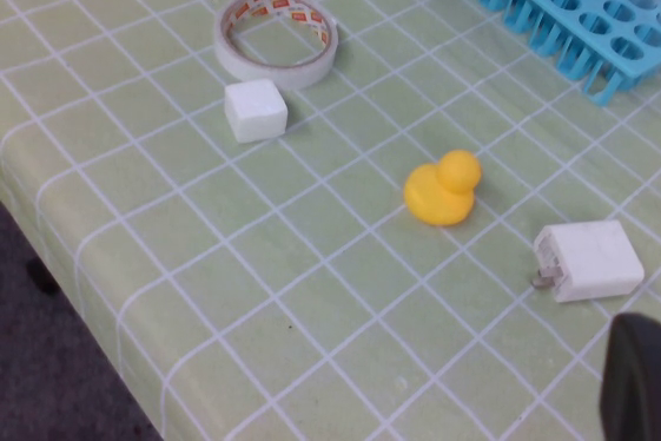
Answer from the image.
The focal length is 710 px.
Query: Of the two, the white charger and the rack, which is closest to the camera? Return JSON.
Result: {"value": "white charger"}
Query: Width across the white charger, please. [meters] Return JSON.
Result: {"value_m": 0.061}
